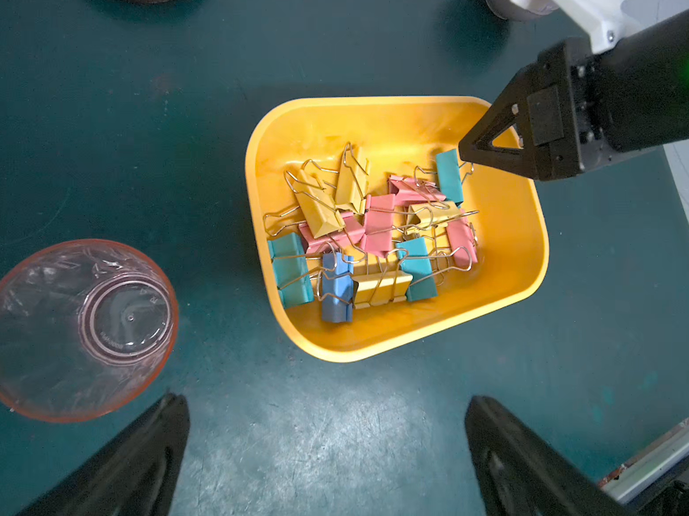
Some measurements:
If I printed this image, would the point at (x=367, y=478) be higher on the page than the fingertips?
no
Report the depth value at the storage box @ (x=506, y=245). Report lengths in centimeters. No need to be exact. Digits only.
28
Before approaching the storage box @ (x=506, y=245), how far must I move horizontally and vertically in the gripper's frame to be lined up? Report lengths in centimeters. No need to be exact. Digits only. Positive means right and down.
+17, +4
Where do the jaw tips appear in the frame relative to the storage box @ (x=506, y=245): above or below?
below
